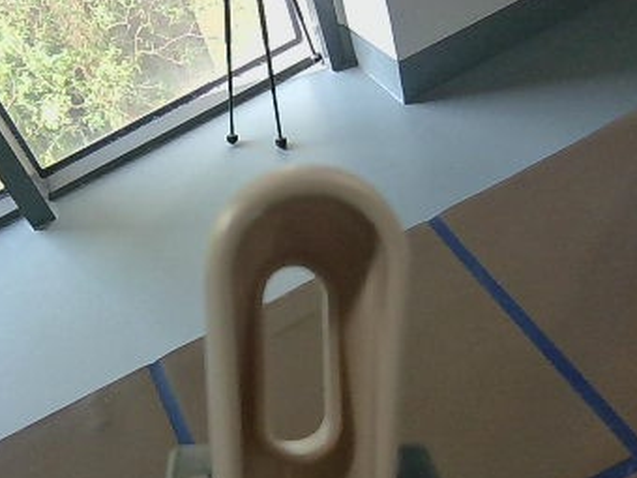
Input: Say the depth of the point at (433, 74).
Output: 2.063 m.
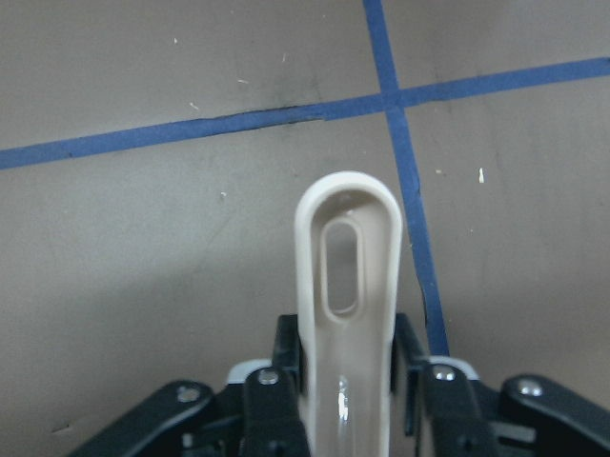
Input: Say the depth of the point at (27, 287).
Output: 0.223 m.
